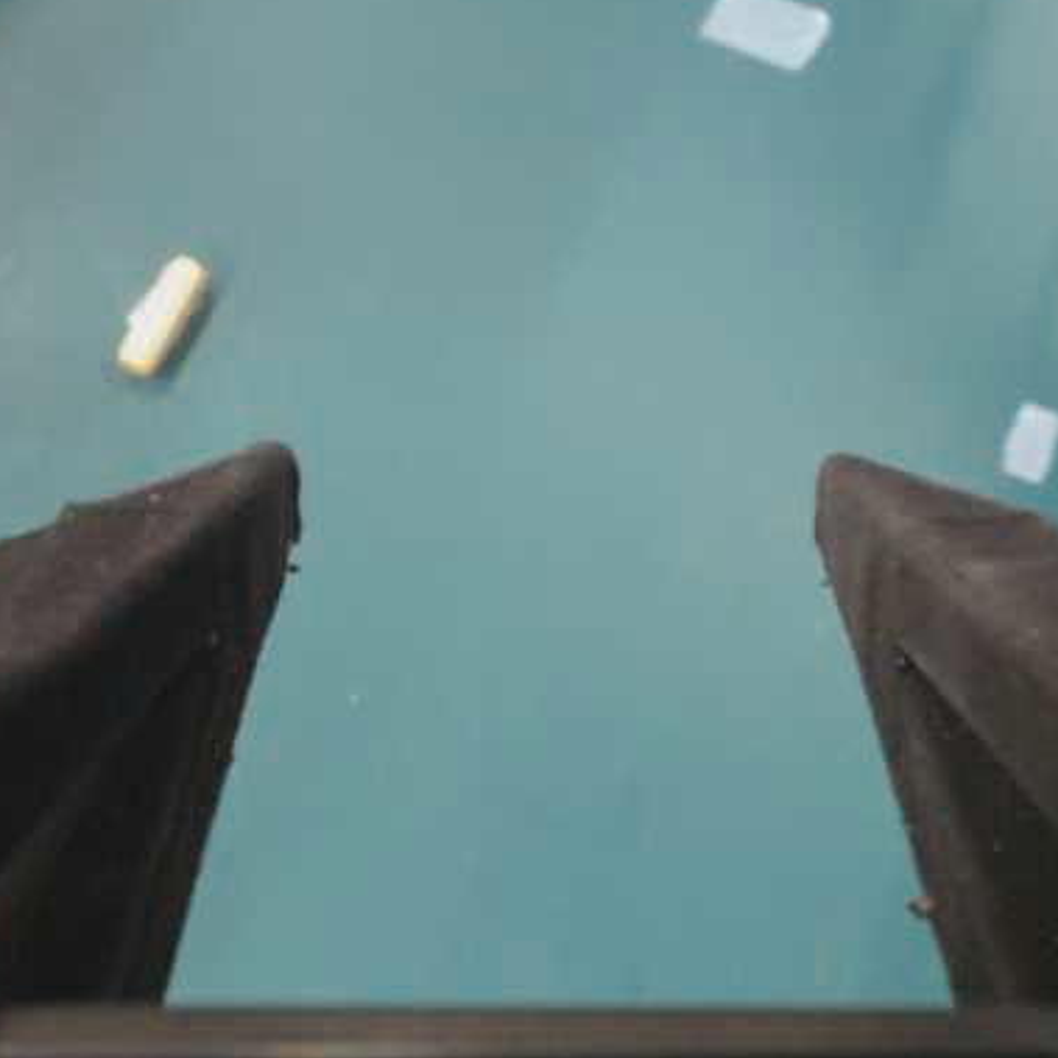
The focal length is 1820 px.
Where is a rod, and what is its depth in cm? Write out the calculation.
Pixel: (160, 316)
Edges: (129, 375), (203, 264)
Span in pixels = sqrt((203 - 129)^2 + (375 - 264)^2) = 133 px
Actual span ≈ 2.8 cm
Distance = focal length * actual span / span in pixels = 1820 * 2.8 / 133 = 38.3 cm
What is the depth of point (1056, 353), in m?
0.419
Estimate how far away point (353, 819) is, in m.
0.345
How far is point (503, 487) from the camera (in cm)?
37.4
